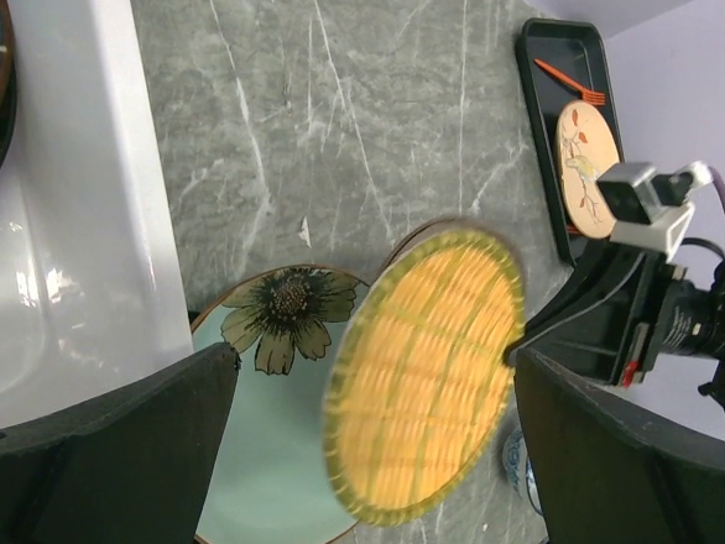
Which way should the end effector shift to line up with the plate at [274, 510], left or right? left
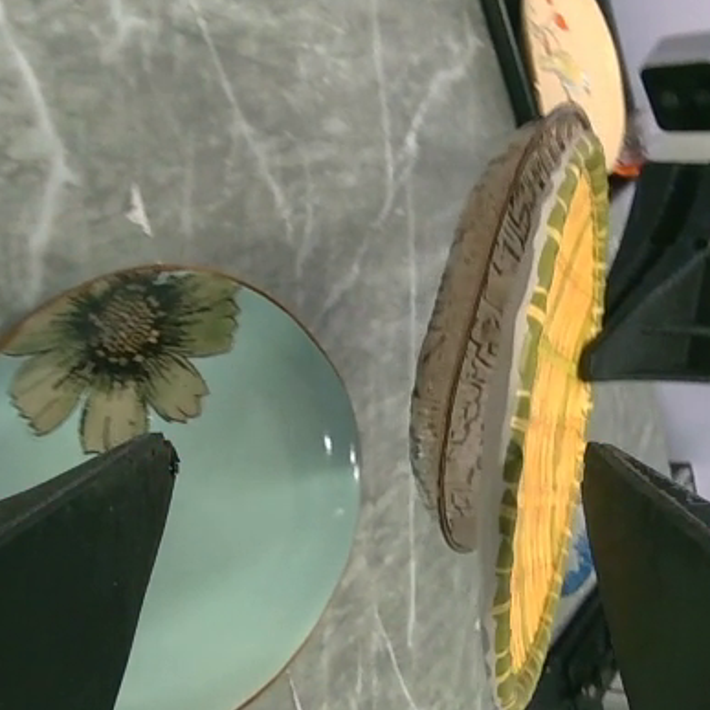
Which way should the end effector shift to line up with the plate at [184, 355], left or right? left
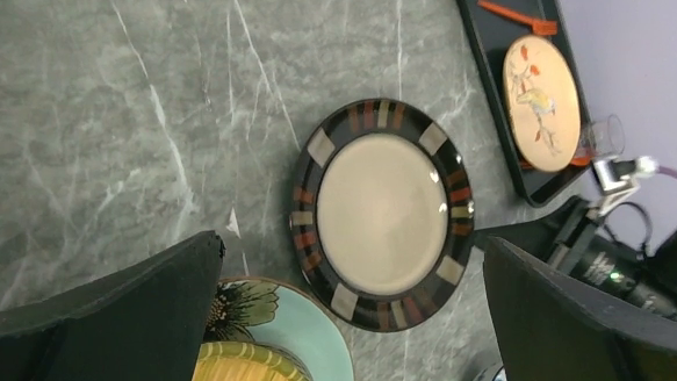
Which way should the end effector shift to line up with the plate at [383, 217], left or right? right
